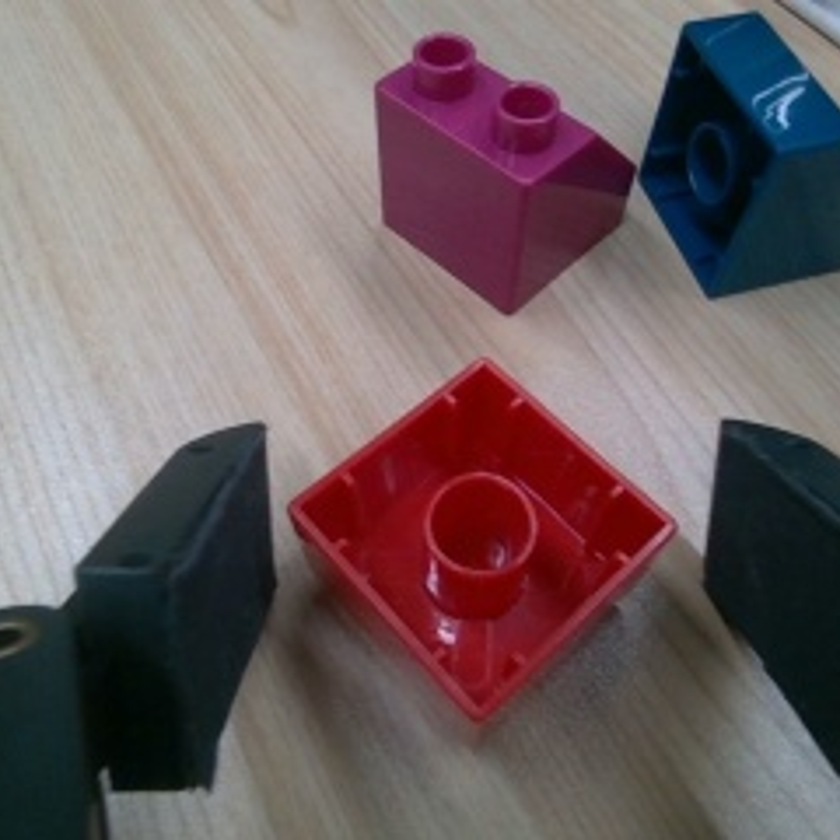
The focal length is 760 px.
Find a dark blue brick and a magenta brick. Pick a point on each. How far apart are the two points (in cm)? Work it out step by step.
Dark blue brick: pixel (757, 159), depth ≈ 11.5 cm
Magenta brick: pixel (484, 173), depth ≈ 10.9 cm
Gap in the image plane ≈ 4.2 cm
Depth gap = 11.5 − 10.9 = 0.6 cm
Straight-line distance = √(gap in the image plane² + depth gap²) = √(4.2² + 0.6²) = 4.2 cm
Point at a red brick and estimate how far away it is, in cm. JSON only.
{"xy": [484, 540], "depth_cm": 9.8}
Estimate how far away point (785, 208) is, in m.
0.115
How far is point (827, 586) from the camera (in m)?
0.067
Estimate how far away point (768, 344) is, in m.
0.126
